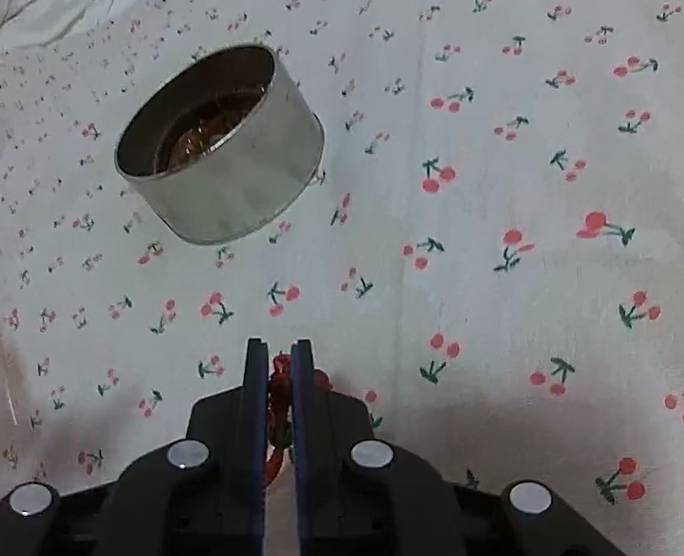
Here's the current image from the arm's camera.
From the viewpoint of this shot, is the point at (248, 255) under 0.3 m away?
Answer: Yes
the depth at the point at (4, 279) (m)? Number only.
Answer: 0.303
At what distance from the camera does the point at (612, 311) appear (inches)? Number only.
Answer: 5.0
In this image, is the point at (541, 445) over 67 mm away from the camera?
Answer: Yes
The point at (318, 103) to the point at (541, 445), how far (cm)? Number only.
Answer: 19.9
